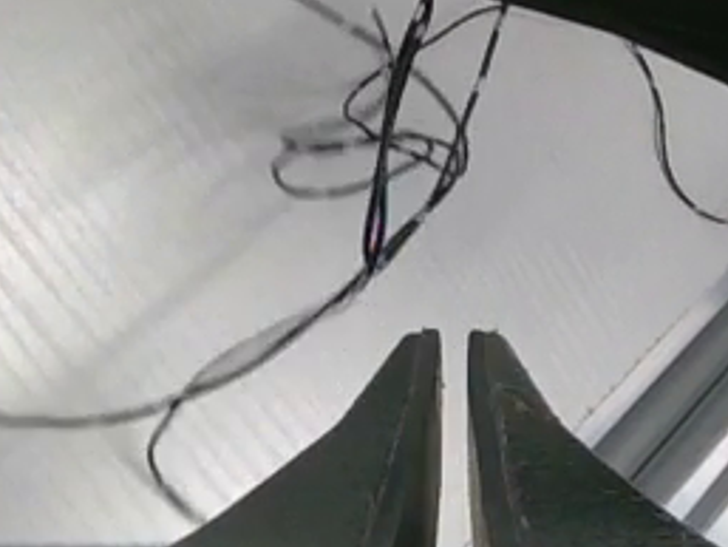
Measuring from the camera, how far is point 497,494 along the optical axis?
91 millimetres

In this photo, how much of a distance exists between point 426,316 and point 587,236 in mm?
65

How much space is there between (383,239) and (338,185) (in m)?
0.020

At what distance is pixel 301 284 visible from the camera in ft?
0.969

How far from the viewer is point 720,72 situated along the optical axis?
19.7 cm

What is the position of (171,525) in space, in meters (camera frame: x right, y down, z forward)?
(-0.045, 0.060, 0.273)

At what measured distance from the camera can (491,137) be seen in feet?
1.081

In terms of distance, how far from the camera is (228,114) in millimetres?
289

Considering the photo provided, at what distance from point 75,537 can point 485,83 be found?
6.67 inches

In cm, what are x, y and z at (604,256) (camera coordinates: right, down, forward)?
(7.6, -0.5, 34.7)

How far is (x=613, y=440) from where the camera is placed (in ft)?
1.127

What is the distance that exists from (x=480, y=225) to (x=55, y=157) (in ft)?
0.399

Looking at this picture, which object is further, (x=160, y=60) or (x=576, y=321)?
(x=576, y=321)

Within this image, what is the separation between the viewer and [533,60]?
34.0 centimetres

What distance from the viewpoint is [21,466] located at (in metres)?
0.258

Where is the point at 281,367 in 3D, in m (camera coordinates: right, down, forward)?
(-0.021, 0.024, 0.291)

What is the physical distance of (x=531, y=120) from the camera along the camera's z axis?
0.337 meters

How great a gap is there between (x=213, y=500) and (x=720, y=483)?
0.581 feet

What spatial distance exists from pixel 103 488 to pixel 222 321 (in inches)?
1.92
